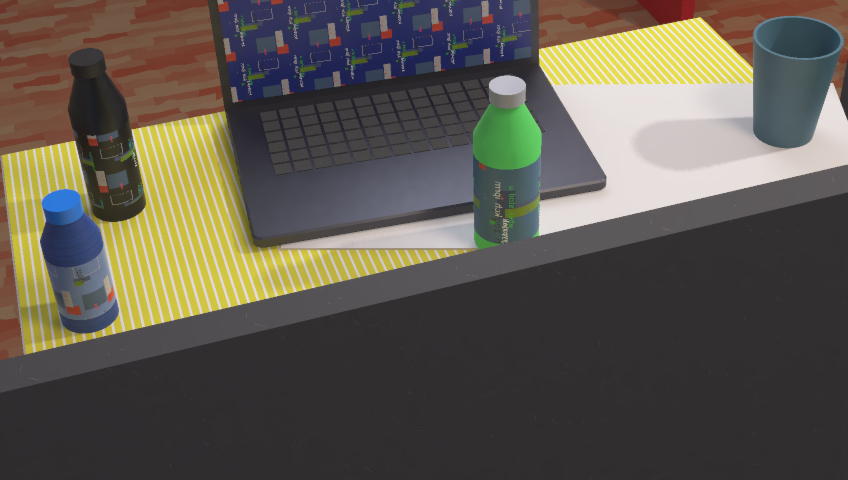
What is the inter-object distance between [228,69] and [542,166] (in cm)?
32.8

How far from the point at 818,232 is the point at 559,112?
2.217 feet

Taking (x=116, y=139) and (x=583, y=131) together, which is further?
(x=583, y=131)

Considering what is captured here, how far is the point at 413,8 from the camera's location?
130.9 centimetres

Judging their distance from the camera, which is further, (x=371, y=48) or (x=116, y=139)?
(x=371, y=48)

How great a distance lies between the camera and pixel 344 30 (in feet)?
4.278

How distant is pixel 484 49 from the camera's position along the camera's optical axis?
4.428ft

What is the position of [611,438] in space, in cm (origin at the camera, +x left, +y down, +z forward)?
(-9.7, 10.3, 67.9)

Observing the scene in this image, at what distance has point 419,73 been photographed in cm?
134.7

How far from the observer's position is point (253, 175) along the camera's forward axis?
1.230 meters

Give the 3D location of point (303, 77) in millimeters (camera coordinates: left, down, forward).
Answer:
(121, -163, 1320)

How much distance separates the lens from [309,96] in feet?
4.373

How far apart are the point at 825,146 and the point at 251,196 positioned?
547mm

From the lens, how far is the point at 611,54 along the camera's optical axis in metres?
1.409

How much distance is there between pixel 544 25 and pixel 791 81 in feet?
6.518

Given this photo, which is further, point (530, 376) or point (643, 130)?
point (643, 130)

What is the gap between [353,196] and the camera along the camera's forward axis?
1199 mm
